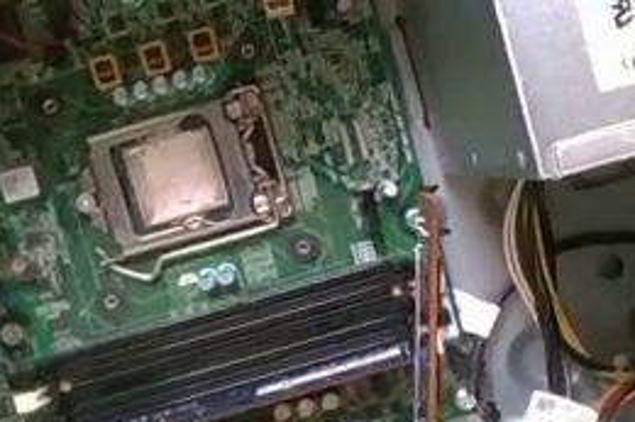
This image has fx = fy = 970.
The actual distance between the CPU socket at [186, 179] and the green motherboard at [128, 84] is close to 0.041 m.
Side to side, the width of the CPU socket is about 0.066 m.
